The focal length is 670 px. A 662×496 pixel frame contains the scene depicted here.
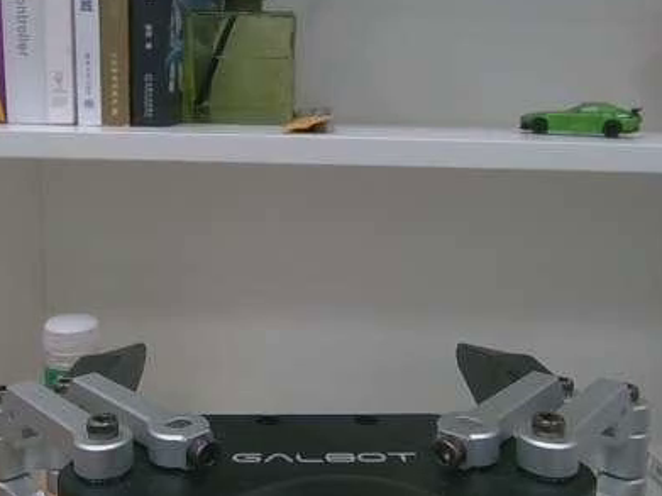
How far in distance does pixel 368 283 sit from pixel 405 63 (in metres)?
0.226

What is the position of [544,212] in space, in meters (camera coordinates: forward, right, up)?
(0.701, 0.215, 0.037)

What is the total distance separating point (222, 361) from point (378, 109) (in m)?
0.309

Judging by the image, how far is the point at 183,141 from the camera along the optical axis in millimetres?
420

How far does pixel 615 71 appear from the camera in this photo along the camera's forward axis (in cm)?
67.2

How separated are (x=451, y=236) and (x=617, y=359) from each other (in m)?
0.227

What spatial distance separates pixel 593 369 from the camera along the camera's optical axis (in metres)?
0.748

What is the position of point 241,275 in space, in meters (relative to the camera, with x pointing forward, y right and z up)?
(0.693, -0.094, -0.028)

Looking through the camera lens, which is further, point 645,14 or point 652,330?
point 652,330

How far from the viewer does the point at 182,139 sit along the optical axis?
42.0 cm

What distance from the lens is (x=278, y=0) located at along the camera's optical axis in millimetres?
629

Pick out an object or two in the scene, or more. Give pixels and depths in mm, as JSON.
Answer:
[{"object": "green toy car", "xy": [581, 119], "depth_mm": 496}]

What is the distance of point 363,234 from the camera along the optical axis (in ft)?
2.272

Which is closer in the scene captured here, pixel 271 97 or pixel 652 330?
pixel 271 97

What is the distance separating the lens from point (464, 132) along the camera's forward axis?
0.528 meters

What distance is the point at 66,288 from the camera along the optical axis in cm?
68.2

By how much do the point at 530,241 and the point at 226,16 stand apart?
15.29 inches
